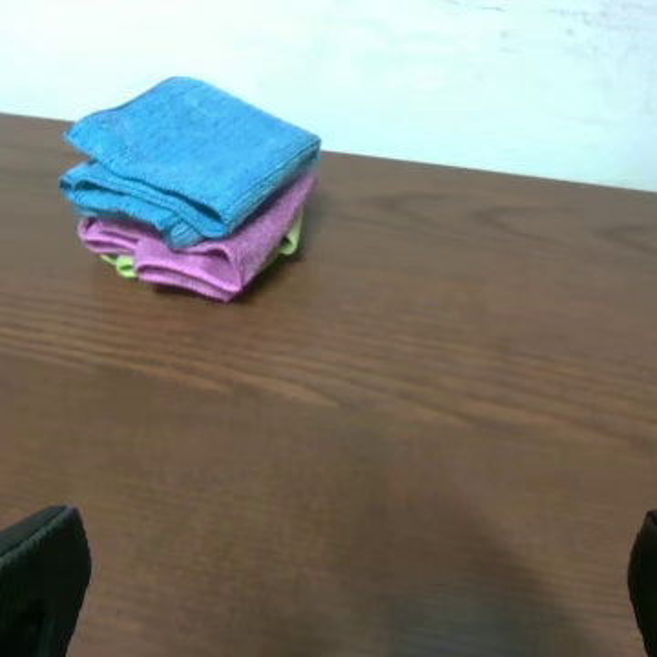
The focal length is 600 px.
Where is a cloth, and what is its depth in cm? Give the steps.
Pixel: (194, 154)
Edges: (74, 122), (269, 196)
Size in the image = √((269 - 74)² + (196 - 122)²) = 209 px
True size ≈ 13.1 cm
Distance = focal length · true size / size in the image = 600 · 13.1 / 209 = 37.6 cm
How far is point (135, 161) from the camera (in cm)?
36.0
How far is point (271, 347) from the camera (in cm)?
36.4
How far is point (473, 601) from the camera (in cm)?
24.7
